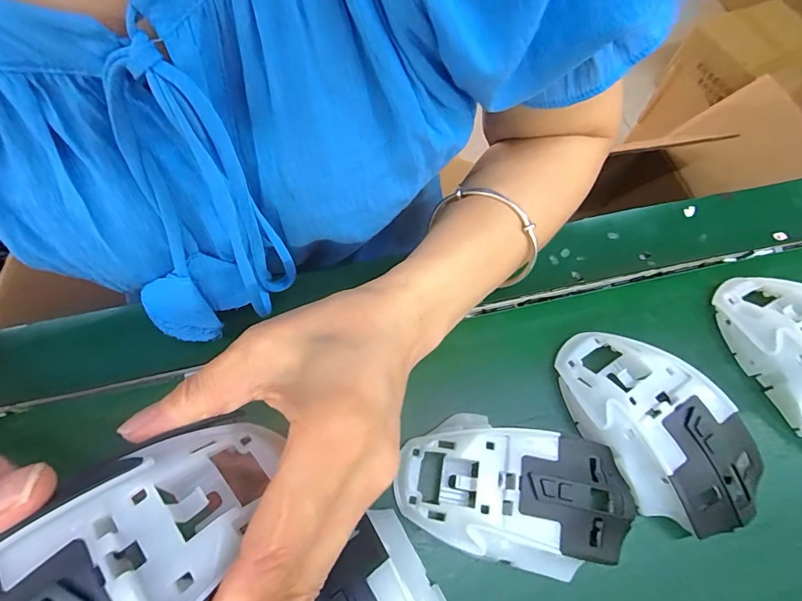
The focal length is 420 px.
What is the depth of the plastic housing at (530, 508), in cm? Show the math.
Endpoints: (401, 449), (636, 516)
Physical size ~ 12.3 cm
Size in pixels = sqrt((636 - 401)**2 + (516 - 449)**2) = 244 px
Distance from the camera = focal length * physical size / size in pixels = 420 * 12.3 / 244 = 21.2 cm
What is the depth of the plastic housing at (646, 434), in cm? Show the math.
Endpoints: (581, 332), (732, 530)
Physical size ~ 13.3 cm
Size in pixels = sqrt((732 - 581)**2 + (530 - 332)**2) = 249 px
Distance from the camera = focal length * physical size / size in pixels = 420 * 13.3 / 249 = 22.4 cm
